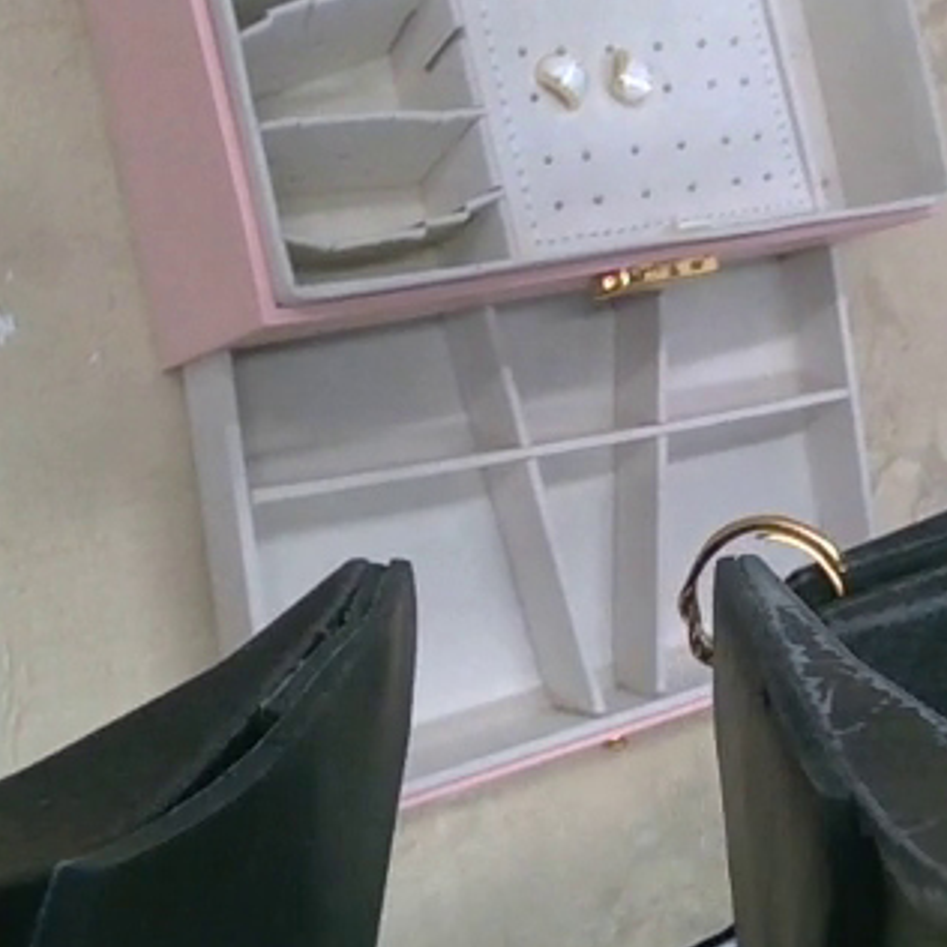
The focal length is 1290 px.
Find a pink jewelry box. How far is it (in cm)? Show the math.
Position in the image: (472, 424)
Opposite edges: (136, 238), (929, 95)
Size in pixels = √((929 − 136)² + (238 − 95)²) = 806 px
Real size ≈ 23.9 cm
Distance = focal length × real size ÷ size in pixels = 1290 × 23.9 ÷ 806 = 38.3 cm
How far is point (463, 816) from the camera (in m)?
0.371
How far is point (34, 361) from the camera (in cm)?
31.8
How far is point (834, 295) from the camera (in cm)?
44.2
